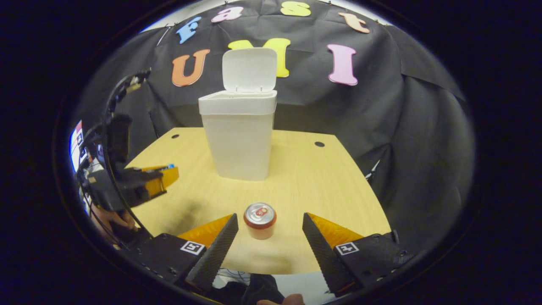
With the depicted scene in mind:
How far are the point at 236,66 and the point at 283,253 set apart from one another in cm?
63.4

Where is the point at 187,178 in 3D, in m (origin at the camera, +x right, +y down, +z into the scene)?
(-0.300, 0.086, 0.412)

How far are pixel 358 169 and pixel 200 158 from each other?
667mm

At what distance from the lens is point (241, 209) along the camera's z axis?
0.34 metres

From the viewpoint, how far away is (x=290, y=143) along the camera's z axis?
0.66 meters

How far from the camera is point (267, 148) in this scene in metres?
0.38

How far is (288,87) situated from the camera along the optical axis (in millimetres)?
621

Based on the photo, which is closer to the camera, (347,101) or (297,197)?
(297,197)

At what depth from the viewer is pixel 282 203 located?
36.6 cm

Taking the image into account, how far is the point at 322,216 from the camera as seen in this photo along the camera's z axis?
1.068ft

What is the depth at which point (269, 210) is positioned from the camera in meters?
0.22

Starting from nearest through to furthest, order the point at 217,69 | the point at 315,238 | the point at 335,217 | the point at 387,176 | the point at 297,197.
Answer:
1. the point at 315,238
2. the point at 335,217
3. the point at 297,197
4. the point at 217,69
5. the point at 387,176

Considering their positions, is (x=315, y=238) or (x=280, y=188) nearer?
(x=315, y=238)

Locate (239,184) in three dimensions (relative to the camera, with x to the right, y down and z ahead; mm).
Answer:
(-104, 98, 417)

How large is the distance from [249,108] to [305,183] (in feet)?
1.02

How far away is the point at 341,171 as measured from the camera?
1.610 feet

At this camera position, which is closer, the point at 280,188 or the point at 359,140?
the point at 280,188

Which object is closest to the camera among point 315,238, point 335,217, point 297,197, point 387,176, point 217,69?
point 315,238

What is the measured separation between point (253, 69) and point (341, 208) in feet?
1.90

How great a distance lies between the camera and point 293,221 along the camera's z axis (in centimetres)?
31.4

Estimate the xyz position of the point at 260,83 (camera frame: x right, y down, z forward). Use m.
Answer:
(-0.041, -0.291, 0.404)

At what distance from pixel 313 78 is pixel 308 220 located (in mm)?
718

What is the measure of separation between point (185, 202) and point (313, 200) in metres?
0.39
